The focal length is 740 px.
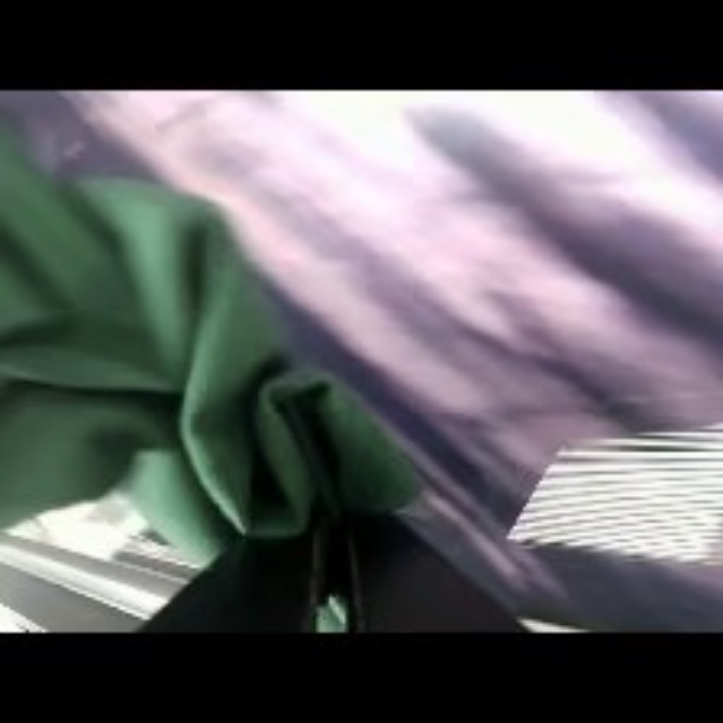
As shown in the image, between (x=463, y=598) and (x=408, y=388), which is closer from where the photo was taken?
(x=463, y=598)

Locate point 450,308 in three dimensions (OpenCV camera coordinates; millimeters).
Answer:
(23, -16, 126)

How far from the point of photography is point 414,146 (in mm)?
107

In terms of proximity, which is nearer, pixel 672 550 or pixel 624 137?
pixel 624 137

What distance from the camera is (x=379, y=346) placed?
144mm

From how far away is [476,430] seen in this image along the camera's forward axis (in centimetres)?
14.5

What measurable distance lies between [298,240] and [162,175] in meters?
0.032

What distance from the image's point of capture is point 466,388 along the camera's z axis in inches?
5.44

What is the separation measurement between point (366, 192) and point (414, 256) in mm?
13

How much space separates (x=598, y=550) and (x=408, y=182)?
0.280ft

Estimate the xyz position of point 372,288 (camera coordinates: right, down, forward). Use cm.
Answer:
(1.0, -2.0, 13.3)

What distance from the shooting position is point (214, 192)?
0.140 meters

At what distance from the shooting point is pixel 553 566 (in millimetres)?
163

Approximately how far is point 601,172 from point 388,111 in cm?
3.1

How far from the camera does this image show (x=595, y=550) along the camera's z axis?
0.150m

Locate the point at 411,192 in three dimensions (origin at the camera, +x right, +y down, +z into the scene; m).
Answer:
(0.015, -0.032, 0.113)

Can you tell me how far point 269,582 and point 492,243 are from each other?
2.40 inches

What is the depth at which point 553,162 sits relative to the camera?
96 millimetres

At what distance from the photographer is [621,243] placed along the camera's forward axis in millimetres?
99
